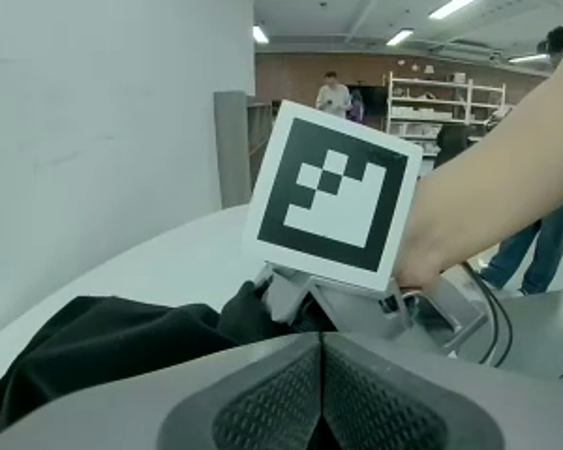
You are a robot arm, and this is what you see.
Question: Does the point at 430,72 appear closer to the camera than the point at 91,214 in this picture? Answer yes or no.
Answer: No.

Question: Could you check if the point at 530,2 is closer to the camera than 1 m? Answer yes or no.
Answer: No.

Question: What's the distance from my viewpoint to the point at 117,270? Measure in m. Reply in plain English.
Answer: It's roughly 0.45 m from the lens.

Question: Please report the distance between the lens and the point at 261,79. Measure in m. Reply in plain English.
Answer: 4.39 m.

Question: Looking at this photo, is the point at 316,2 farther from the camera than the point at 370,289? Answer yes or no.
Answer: Yes.

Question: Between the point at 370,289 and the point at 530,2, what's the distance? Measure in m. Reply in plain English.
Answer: Around 4.48 m.

